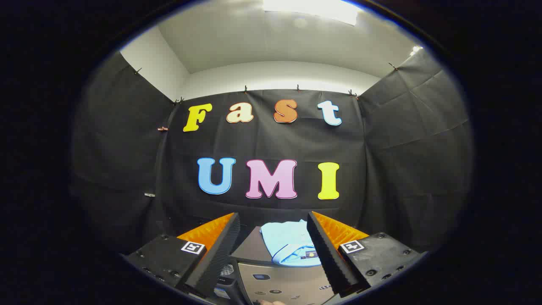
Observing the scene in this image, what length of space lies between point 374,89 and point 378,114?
379 mm

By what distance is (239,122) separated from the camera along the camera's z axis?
1104 millimetres

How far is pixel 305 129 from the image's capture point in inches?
42.63

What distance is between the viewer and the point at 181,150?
1.033 m

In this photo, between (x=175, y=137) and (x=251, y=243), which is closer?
(x=251, y=243)

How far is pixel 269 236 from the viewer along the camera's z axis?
0.405 m

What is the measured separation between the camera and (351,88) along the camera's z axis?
1504mm

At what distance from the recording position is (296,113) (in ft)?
3.733

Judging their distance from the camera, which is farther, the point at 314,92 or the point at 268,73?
the point at 268,73

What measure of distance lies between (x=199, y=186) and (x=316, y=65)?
2.492 metres

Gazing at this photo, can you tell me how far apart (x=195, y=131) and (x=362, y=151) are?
1.481 m

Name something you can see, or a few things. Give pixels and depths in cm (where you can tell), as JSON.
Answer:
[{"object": "label", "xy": [222, 292]}, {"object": "silver washing machine", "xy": [288, 284]}, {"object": "folded light blue garment", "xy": [290, 248], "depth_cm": 30.4}]

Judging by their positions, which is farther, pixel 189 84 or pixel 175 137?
pixel 189 84

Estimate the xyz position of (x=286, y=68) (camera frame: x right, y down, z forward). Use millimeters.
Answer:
(165, -1515, 1630)

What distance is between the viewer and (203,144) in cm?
105.0

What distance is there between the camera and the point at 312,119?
1114 millimetres

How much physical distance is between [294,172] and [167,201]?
1133mm

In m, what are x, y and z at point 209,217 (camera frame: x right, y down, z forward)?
(-0.487, 0.505, 0.870)
